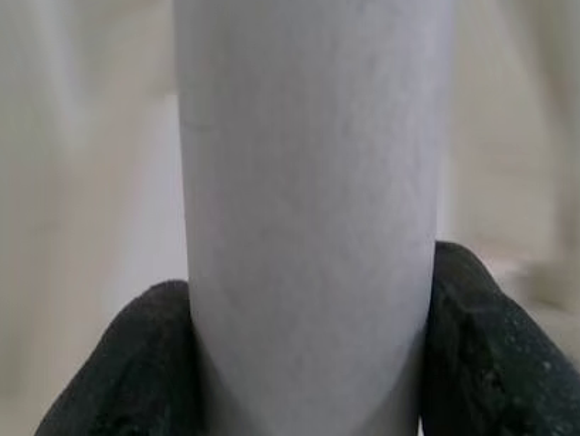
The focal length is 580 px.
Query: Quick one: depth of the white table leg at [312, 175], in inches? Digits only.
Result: 2.5
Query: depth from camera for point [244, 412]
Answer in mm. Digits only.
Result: 77
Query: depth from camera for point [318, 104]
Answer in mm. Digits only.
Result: 62
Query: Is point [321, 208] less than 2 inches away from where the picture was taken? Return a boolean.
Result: False
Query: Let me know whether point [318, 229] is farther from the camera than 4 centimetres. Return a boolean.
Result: True
